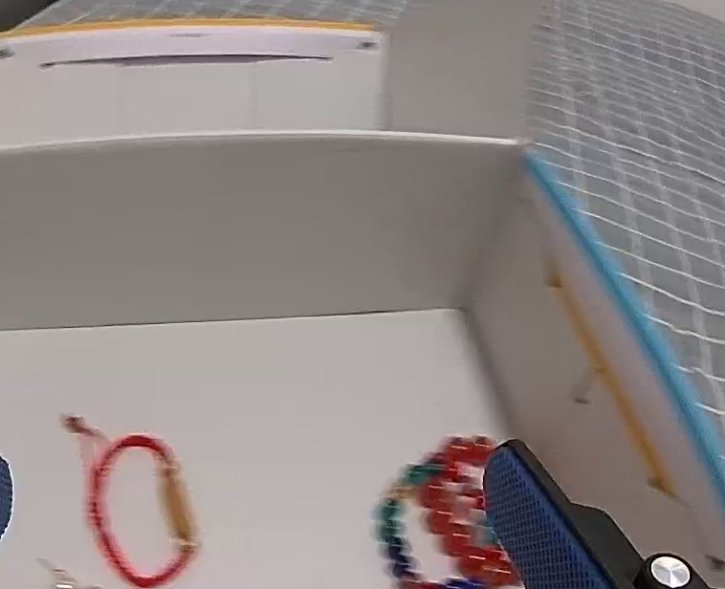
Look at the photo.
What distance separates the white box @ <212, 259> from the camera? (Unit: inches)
I'd estimate 11.3 inches.
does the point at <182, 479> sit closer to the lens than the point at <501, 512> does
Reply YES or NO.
NO.
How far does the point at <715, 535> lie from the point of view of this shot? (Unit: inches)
Its depth is about 6.6 inches.
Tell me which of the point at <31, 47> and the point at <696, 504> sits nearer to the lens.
Going with the point at <696, 504>.
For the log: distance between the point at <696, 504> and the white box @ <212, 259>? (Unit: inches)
I get 9.6 inches.
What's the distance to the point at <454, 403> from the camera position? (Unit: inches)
12.3 inches, roughly.
